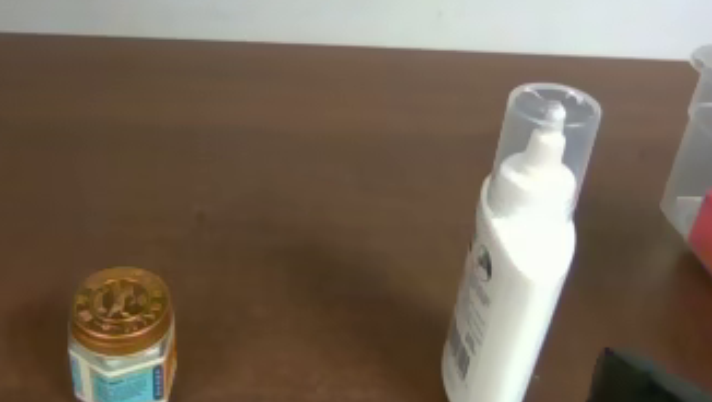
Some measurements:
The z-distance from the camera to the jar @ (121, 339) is 25.8 cm.
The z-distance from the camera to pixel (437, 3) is 62.3 cm.
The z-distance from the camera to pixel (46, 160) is 43.3 cm.
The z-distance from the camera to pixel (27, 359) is 30.6 cm.
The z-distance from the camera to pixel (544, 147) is 24.3 cm.
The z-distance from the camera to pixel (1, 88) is 50.7 cm.
